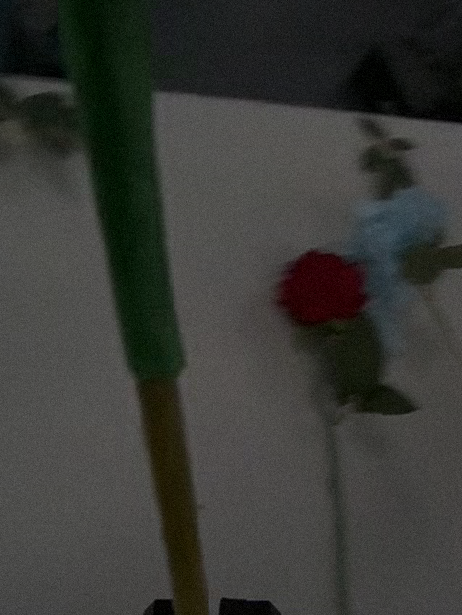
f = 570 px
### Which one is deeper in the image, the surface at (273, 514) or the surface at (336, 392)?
The surface at (336, 392).

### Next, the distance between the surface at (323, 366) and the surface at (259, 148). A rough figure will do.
Close to 254 millimetres.

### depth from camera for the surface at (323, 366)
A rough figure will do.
I'd say 516 millimetres.

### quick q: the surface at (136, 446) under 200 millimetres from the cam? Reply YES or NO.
NO

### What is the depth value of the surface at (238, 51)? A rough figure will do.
That's 2189 millimetres.

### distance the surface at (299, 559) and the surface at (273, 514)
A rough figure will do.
approx 37 millimetres

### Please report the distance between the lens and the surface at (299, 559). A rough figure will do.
That's 411 millimetres.

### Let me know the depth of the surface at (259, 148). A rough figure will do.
Looks like 620 millimetres.

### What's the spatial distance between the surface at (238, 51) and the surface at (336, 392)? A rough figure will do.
Somewhere around 1984 millimetres.

